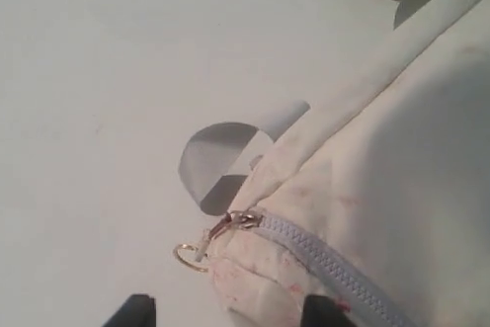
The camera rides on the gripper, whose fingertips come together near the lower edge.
The bag seen at (424, 178): nearer than 10 cm to the end effector's fingertips? Answer in JSON. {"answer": false}
